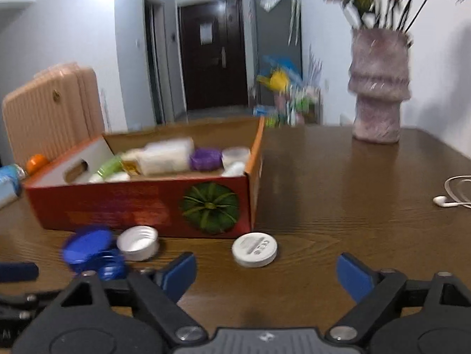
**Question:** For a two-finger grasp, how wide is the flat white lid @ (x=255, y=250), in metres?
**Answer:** roughly 0.042 meters

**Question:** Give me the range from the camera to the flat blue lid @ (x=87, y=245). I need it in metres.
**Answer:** roughly 0.232 meters

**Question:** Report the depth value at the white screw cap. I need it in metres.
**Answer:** roughly 0.235 meters

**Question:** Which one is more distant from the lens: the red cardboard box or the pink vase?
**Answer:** the pink vase

